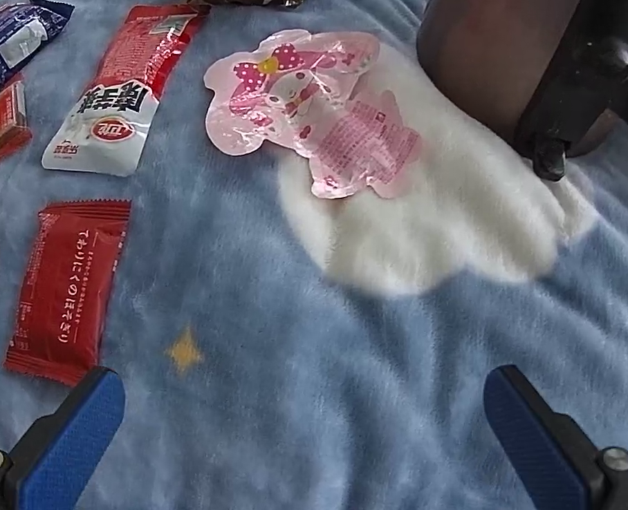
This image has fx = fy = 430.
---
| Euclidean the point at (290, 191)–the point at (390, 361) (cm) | 8.7 |
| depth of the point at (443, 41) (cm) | 20.8 |
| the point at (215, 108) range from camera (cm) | 20.5 |
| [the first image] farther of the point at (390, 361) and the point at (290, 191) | point at (290, 191) |
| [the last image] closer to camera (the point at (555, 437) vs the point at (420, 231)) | point at (555, 437) |
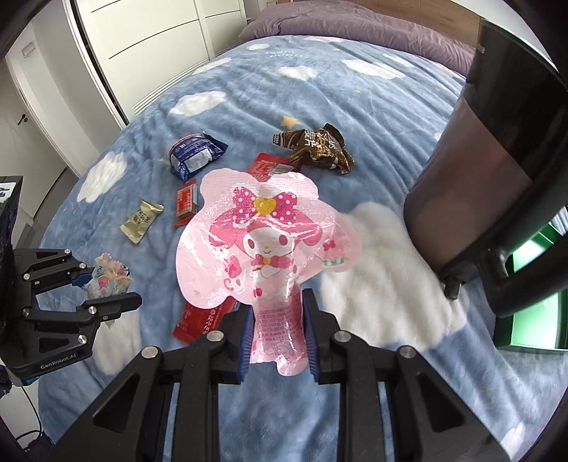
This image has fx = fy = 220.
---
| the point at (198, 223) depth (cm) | 11.5 |
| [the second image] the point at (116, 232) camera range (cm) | 26.4 |
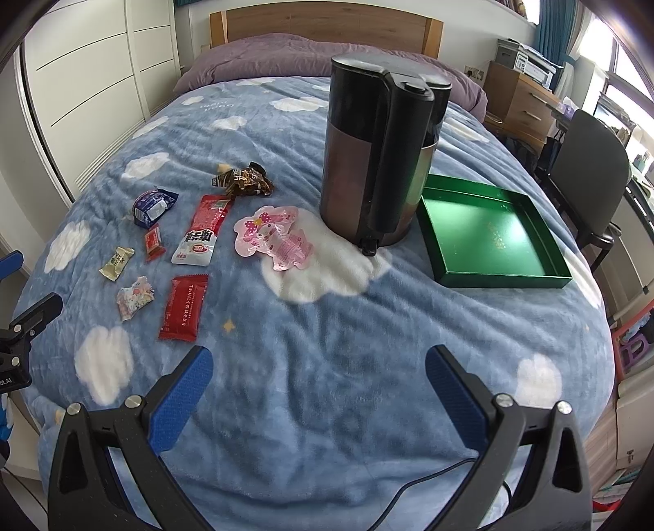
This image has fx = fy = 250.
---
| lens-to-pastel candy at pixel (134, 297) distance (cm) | 27.3 |
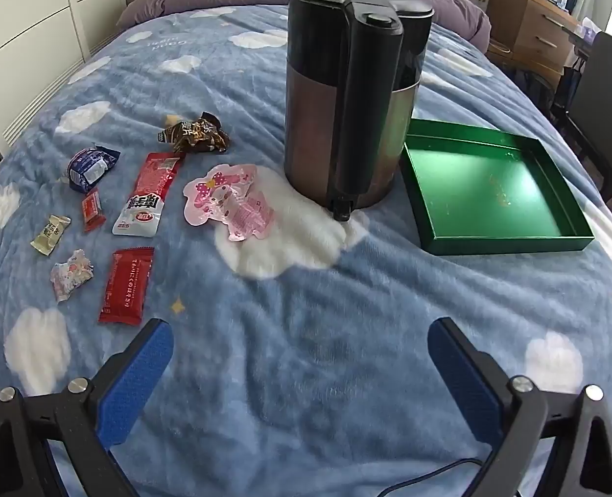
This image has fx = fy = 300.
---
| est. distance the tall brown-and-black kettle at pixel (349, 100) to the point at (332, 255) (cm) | 16.2 |
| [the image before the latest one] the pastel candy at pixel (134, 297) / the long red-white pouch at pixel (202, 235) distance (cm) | 13.4 |
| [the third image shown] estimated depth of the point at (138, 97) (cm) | 86.7 |
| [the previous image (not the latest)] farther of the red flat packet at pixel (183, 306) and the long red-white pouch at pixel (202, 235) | long red-white pouch |
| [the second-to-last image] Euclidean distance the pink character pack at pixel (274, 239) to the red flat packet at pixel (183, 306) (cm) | 14.9 |
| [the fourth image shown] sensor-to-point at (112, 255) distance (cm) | 29.7 |
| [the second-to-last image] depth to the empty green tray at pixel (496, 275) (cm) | 28.2 |
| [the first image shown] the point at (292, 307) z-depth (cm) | 17.2 |
